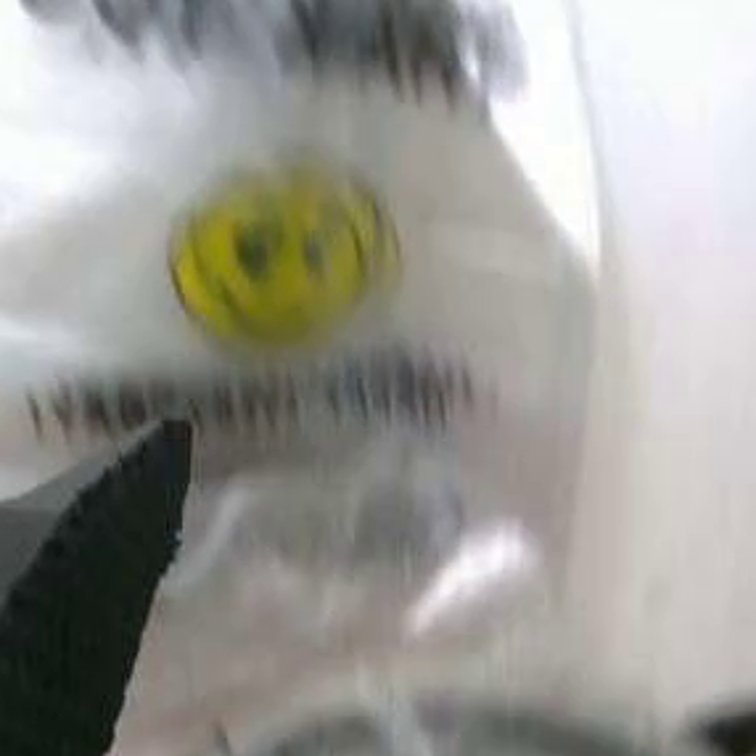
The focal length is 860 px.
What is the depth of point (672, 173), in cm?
57.6
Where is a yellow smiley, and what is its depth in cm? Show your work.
Pixel: (286, 249)
Endpoints: (200, 322), (363, 191)
Apparent size = √((363 − 200)² + (322 − 191)²) = 209 px
True size ≈ 9.7 cm
Depth = focal length × true size / apparent size = 860 × 9.7 / 209 = 39.9 cm
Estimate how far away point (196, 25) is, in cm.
37.2
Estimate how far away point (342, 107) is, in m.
0.419
